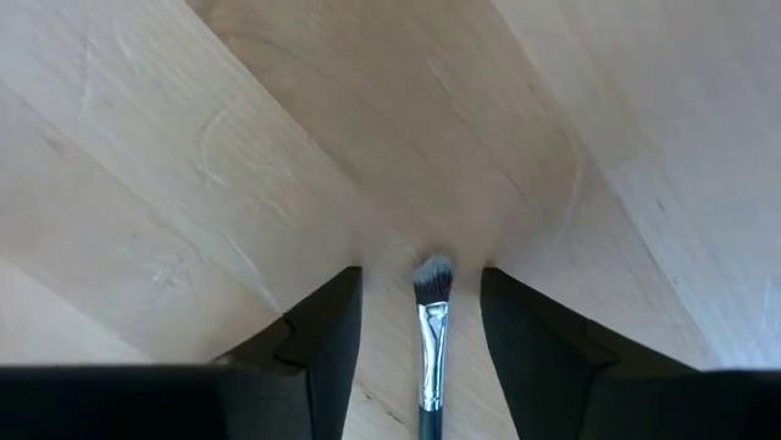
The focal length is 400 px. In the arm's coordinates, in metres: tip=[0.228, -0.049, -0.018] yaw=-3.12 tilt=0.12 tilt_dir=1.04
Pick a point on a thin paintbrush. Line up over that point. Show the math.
Thin paintbrush: at (430, 336)
Going straight down, the gripper lands at: (426, 284)
Offset right in the image ≈ 0.002 m
Offset up in the image ≈ -0.017 m
Image right, in the arm's axes = (cos(yaw), sin(yaw)) = (cos(-3.12), sin(-3.12)) = (-1.000, -0.022)
Image up, in the arm's axes = (-sin(yaw), cos(yaw)) = (0.022, -1.000)
Move = offset right · image right + offset up · image up = 0.002 · (-1.000, -0.022) + (-0.017) · (0.022, -1.000) = (-0.002, 0.017) m
New position = tip + move = (0.228, -0.049) + (-0.002, 0.017) = (0.226, -0.032) m
Distance to move = √((-0.002)² + 0.017²) = 0.017 m
Lined up before moving (within 0.02 m)? 0.017 < 0.02, so yes
